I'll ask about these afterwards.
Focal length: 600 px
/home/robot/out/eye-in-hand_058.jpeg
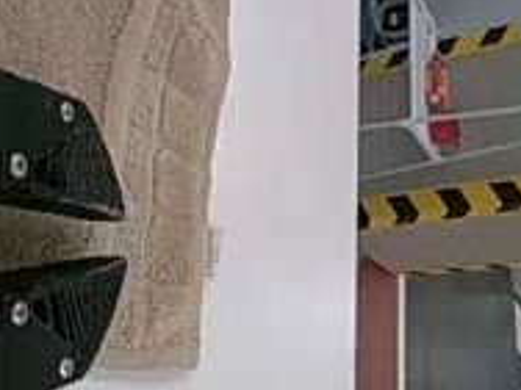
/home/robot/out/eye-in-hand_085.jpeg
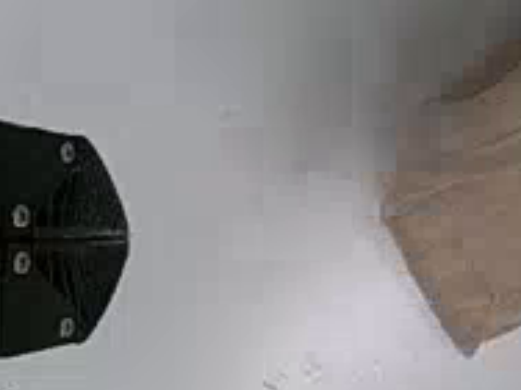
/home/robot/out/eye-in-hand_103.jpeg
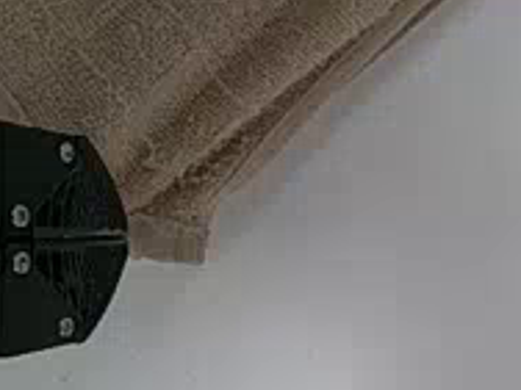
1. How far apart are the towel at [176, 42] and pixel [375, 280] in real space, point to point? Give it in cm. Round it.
~15 centimetres
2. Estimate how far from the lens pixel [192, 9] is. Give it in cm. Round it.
~25 centimetres
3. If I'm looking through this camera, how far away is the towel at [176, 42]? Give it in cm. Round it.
~25 centimetres
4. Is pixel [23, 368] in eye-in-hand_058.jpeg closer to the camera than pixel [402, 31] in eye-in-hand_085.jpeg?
Yep
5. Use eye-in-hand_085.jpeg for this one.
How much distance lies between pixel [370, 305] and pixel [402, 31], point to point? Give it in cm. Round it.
~17 centimetres
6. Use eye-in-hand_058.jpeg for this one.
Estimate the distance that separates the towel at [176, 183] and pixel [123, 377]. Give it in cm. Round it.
~8 centimetres
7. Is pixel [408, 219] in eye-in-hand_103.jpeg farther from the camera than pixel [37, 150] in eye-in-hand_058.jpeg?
Yep
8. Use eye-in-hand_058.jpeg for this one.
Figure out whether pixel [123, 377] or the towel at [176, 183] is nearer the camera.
Pixel [123, 377]
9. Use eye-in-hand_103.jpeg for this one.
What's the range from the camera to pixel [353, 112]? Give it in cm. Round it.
~28 centimetres
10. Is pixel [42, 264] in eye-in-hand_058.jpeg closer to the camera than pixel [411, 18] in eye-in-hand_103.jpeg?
Yep
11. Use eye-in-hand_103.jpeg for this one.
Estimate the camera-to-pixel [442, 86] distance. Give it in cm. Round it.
~29 centimetres
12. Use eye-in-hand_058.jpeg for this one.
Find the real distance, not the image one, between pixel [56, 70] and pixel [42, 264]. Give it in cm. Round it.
~7 centimetres
